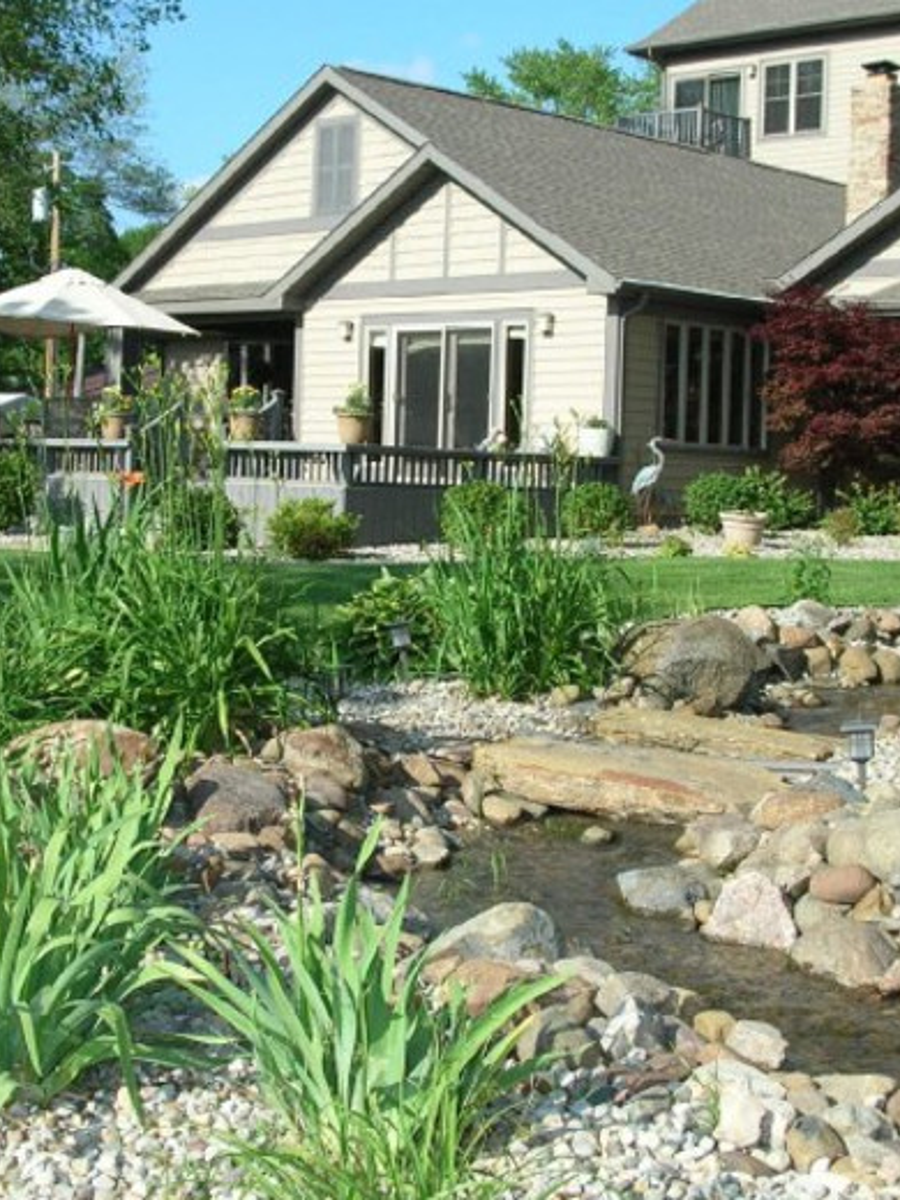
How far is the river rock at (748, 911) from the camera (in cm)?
675.8
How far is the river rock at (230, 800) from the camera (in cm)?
681.2
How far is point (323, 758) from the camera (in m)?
7.820
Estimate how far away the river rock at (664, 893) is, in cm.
712.9
